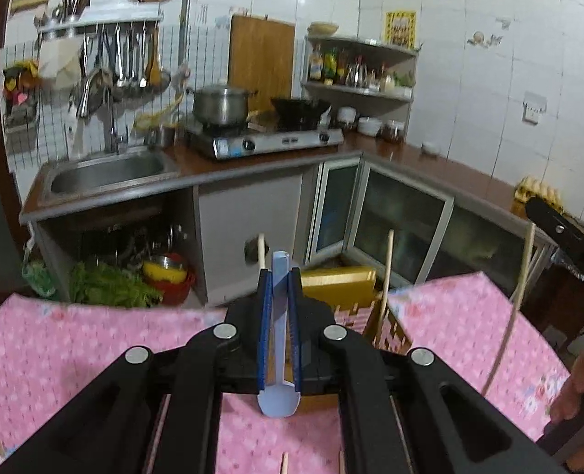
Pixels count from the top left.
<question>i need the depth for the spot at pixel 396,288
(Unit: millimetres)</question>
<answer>1475</answer>
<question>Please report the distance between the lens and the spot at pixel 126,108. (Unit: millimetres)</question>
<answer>1042</answer>
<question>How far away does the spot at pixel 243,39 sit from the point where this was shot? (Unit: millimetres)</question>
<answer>1227</answer>
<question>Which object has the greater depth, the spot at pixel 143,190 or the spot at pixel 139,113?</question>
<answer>spot at pixel 139,113</answer>
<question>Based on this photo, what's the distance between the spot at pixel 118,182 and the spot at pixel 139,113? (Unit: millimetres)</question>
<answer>494</answer>
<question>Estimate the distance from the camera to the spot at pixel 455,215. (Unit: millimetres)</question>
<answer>1129</answer>
